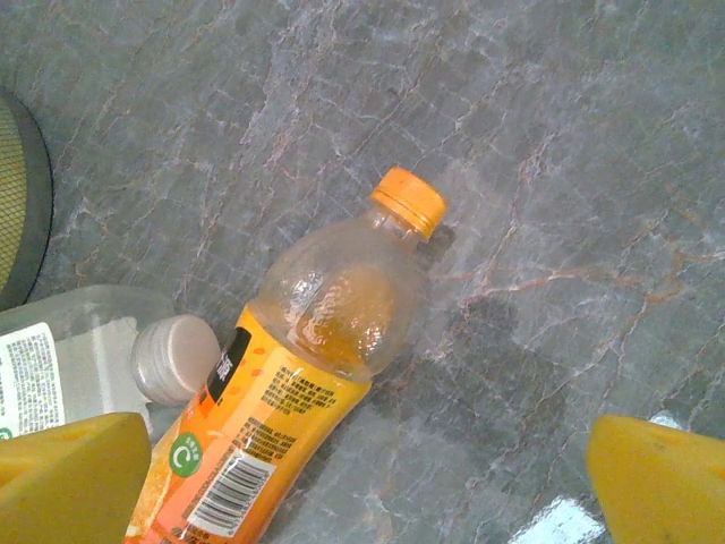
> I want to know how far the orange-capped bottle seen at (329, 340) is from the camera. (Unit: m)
It's about 0.163 m away.
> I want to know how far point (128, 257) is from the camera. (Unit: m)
It's about 0.258 m away.
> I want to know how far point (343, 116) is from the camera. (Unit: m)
It's about 0.235 m away.
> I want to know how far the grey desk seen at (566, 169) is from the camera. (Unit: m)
It's about 0.204 m away.
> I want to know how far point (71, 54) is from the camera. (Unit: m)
It's about 0.289 m away.
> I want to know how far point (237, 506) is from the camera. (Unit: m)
It's about 0.168 m away.
